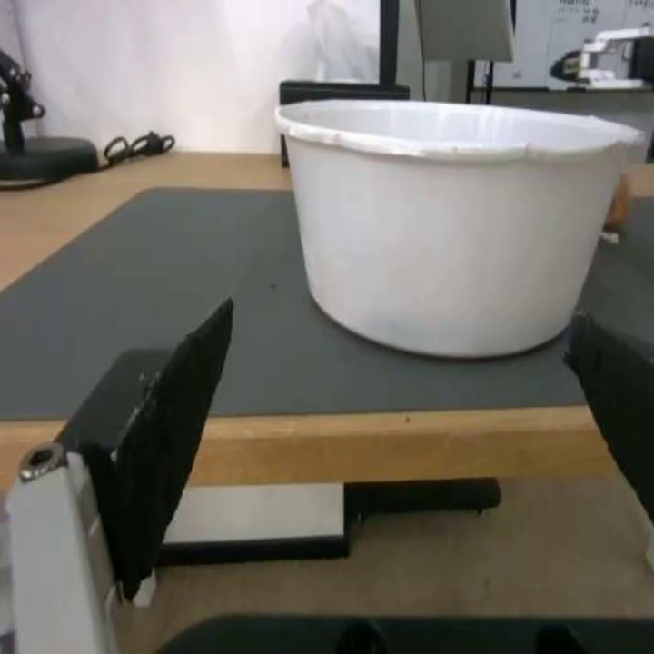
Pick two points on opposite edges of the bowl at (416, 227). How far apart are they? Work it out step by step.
Real size ≈ 18.2 cm
Opposite edges: (298, 218), (597, 241)
Apparent size = √((597 - 298)² + (241 - 218)²) = 300 px
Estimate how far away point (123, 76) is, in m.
0.76
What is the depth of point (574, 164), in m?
0.23
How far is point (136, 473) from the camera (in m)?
0.08
